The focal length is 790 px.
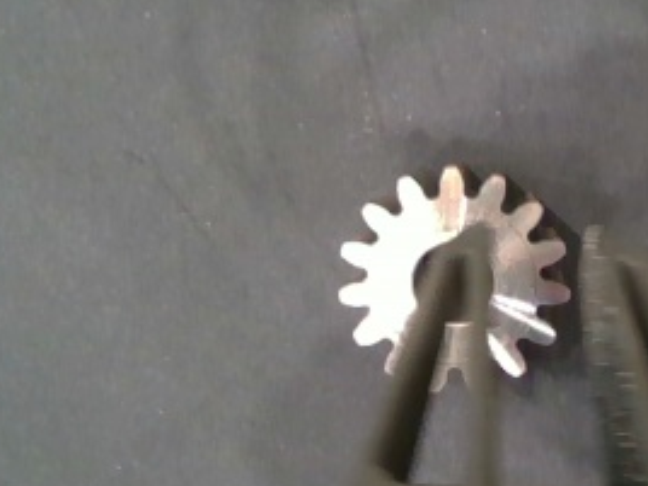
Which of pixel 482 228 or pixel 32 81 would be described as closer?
pixel 482 228

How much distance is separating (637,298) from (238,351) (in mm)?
98

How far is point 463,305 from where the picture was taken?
118 mm

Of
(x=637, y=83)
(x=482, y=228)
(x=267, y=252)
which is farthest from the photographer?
(x=267, y=252)

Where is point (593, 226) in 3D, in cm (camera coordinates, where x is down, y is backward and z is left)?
(-0.4, -15.9, -5.7)

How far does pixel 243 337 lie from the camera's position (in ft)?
0.586

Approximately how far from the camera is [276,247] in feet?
0.572

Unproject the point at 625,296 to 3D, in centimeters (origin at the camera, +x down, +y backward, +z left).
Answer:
(0.8, -10.6, -4.3)

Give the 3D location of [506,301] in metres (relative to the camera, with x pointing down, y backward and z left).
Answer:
(0.011, -0.150, -0.036)

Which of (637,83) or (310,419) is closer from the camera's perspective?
(637,83)

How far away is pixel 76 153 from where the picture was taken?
0.595 feet

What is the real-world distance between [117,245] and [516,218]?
0.286 feet

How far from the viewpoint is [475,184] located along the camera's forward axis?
0.535 feet

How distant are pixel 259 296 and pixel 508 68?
72mm

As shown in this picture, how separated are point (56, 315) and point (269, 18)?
0.081 m

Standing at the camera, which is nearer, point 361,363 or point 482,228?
point 482,228

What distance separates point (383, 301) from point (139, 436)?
0.067 m

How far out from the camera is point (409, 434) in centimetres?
9.0

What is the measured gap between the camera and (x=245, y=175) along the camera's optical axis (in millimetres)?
174

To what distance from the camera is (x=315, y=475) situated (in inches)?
7.07

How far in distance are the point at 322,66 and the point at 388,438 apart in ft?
0.328

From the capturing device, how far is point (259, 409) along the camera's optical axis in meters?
0.180

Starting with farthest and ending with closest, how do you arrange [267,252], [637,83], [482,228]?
[267,252] > [637,83] > [482,228]
